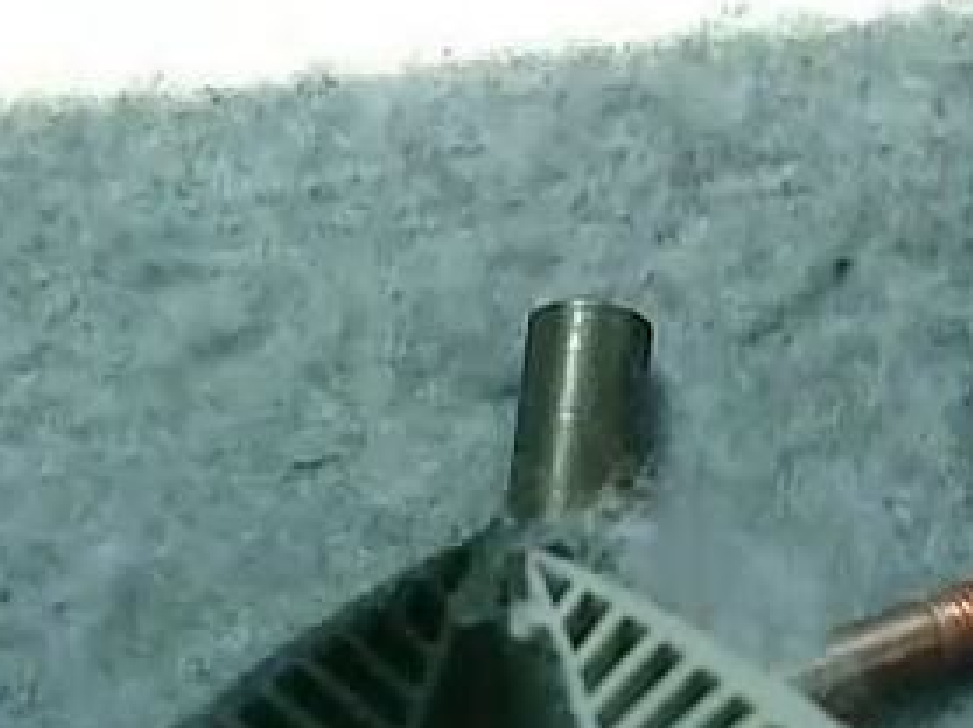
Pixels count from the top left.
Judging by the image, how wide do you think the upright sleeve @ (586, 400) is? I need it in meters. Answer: 0.018 m
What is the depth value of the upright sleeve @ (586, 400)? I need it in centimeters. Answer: 21.5 cm
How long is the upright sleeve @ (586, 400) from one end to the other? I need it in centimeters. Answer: 3.0 cm
